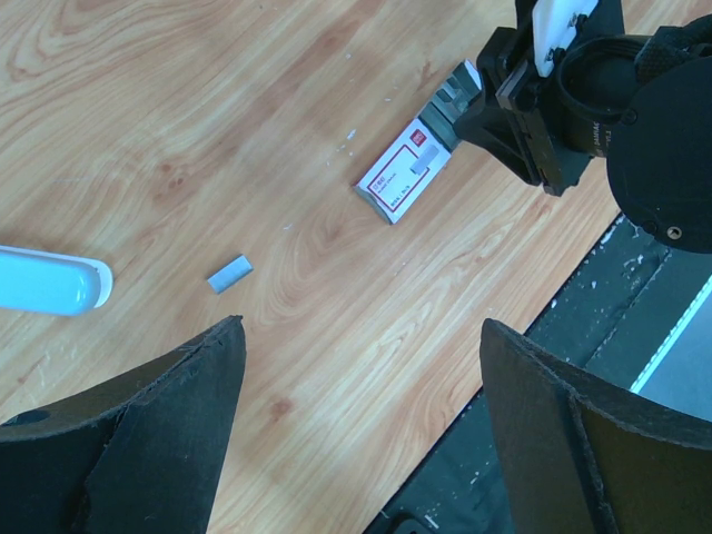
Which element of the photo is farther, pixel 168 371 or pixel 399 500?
pixel 399 500

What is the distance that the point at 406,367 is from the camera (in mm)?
363

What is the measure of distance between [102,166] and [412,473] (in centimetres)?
30.7

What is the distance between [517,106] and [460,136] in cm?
12.1

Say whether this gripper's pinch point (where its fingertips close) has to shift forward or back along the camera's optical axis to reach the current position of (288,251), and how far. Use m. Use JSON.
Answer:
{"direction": "forward", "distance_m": 0.182}

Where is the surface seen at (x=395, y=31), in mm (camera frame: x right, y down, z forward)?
(28, -169, 345)

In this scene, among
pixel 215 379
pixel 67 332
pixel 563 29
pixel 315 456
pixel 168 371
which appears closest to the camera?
pixel 168 371

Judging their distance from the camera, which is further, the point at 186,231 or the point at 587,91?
the point at 186,231

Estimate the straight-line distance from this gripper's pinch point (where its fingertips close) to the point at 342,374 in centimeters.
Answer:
20.8

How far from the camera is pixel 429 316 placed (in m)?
0.366

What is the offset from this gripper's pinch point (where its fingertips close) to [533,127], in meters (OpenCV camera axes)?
(0.084, -0.086, 0.081)

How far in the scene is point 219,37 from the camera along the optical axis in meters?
0.310

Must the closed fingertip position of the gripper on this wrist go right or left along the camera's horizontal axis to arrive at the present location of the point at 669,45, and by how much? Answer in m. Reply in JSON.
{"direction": "right", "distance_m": 0.100}

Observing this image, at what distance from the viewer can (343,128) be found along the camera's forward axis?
33.8cm

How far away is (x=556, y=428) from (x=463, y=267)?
0.288 m

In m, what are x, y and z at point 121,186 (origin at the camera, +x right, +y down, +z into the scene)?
(-0.144, -0.050, 0.299)

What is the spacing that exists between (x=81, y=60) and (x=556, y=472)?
1.070ft

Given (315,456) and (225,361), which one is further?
(315,456)

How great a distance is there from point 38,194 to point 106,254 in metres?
0.050

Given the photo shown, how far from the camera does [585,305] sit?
407 mm

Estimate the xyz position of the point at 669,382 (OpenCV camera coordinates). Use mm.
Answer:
(292, 107, 437)

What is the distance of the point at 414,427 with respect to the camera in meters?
0.368

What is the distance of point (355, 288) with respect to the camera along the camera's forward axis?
13.69 inches

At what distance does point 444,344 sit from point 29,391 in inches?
10.94

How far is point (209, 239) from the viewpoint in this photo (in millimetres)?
316

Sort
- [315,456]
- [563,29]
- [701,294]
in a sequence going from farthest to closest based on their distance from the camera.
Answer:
[701,294]
[315,456]
[563,29]

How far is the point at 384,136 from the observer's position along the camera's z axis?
347 mm
